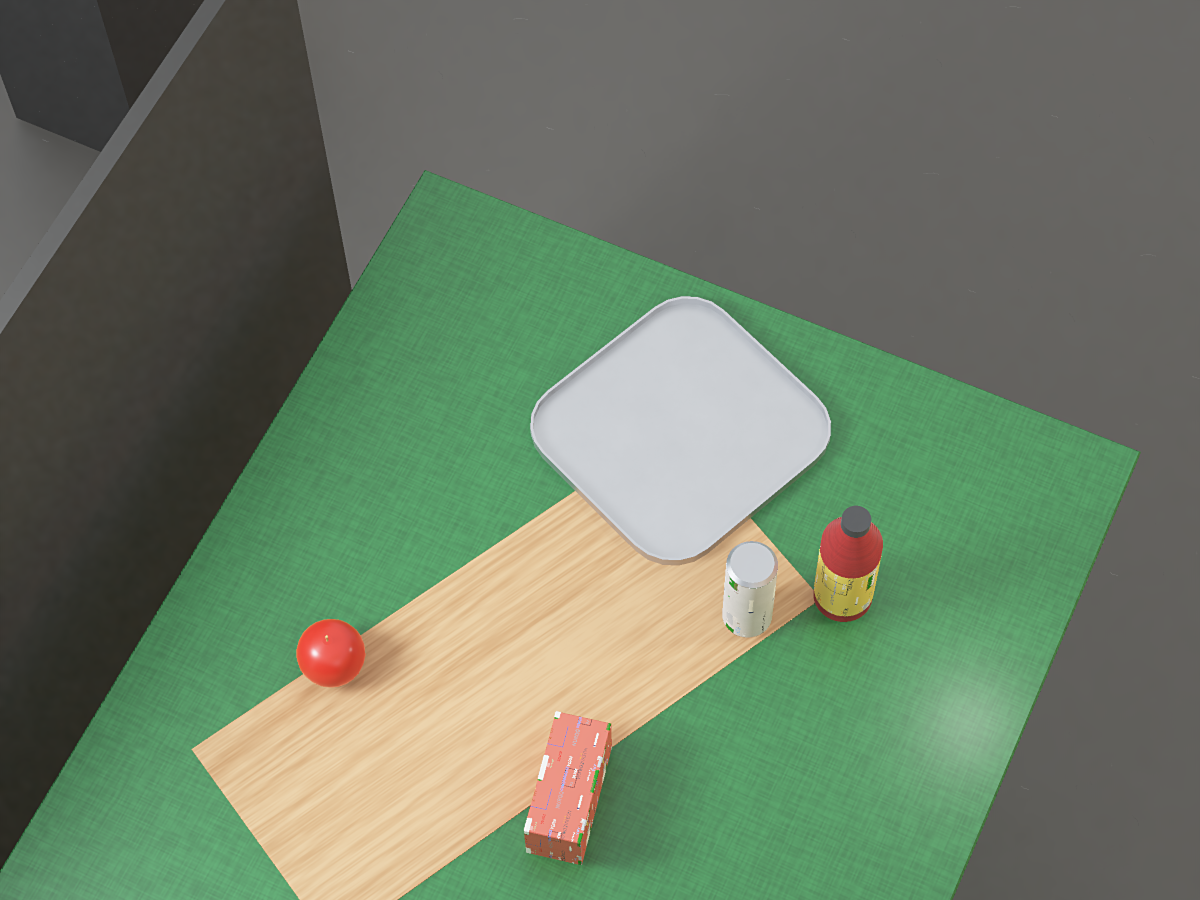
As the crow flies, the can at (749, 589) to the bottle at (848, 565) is ten centimetres.
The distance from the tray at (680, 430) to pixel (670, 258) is one hundred twenty centimetres.
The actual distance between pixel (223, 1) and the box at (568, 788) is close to eighty-nine centimetres.
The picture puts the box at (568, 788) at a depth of two hundred fifty-two centimetres.
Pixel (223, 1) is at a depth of two hundred sixty-one centimetres.
